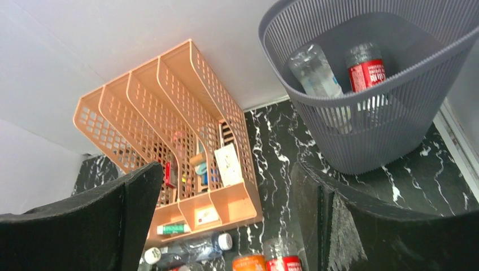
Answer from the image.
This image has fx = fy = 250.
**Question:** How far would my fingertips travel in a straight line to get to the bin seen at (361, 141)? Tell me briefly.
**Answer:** 0.296 meters from the fingertips.

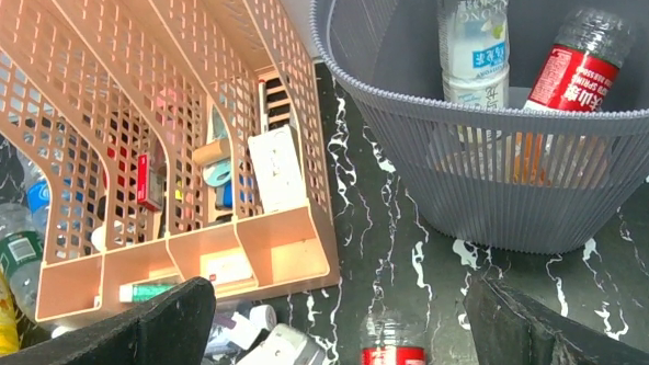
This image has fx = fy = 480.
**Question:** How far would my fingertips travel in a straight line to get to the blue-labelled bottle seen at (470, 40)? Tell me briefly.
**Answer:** 0.333 meters from the fingertips.

